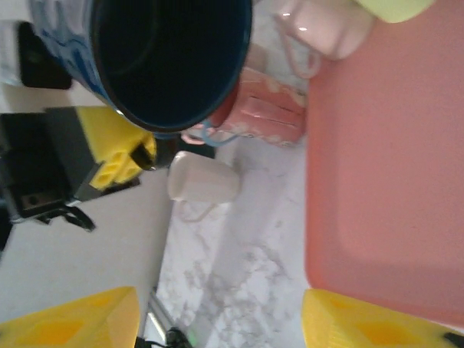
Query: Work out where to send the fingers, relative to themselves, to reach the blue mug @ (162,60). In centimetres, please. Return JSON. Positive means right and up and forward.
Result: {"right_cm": -3.8, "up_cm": 6.5, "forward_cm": 13.9}
